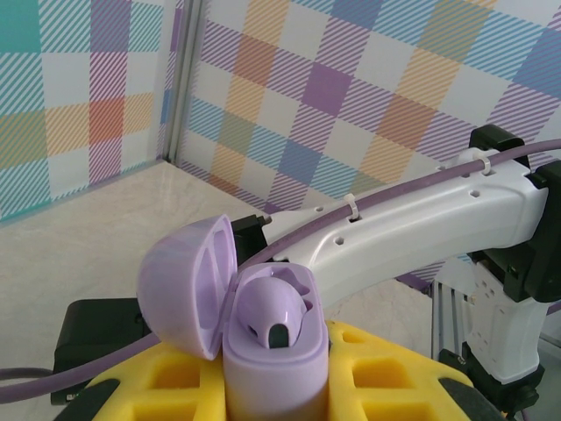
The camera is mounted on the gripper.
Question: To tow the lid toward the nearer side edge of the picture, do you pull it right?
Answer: No.

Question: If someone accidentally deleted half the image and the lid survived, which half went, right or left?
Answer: Right.

